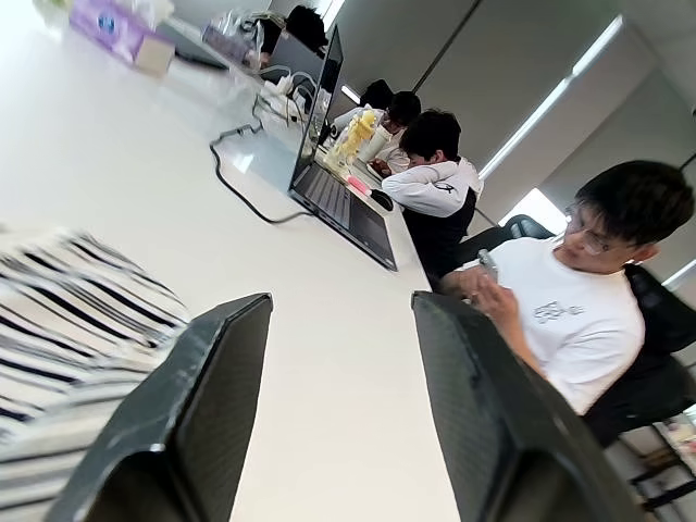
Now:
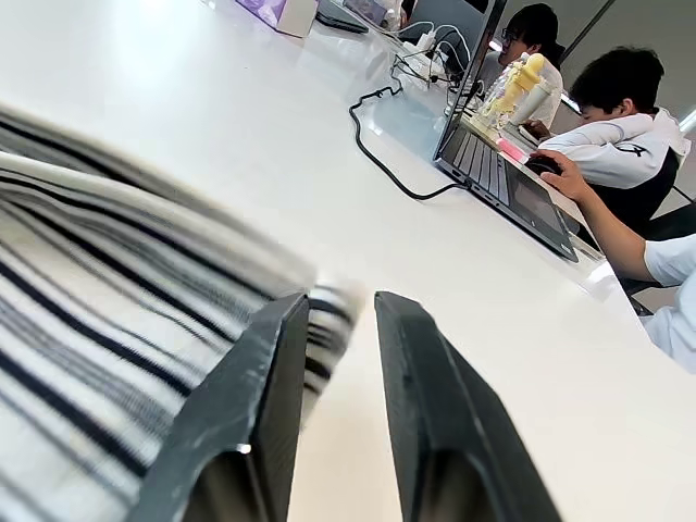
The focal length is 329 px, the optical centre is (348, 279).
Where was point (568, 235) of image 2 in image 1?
[393, 252]
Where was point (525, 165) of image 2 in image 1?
[369, 197]
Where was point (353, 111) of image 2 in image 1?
[214, 146]
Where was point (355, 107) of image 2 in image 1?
[215, 142]
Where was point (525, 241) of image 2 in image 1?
[362, 258]
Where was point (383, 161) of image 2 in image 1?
[240, 192]
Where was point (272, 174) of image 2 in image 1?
[130, 200]
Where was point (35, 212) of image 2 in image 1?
out of view
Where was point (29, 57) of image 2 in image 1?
out of view
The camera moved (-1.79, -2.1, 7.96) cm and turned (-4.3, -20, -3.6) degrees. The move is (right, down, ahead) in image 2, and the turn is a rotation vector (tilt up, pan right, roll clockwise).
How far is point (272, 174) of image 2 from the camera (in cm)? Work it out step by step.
In image 1: (130, 200)
Lens distortion: small
Corrected for the turn = (130, 200) rotated by (4.3, 20, 3.6) degrees = (271, 178)
Disparity in y = 178 - 174 = 4 px, too small to triangulate
Depth ≈ 25.9 cm
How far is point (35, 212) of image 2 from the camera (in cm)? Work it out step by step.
In image 1: out of view, so can't triangulate
Depth ≈ 13.5 cm
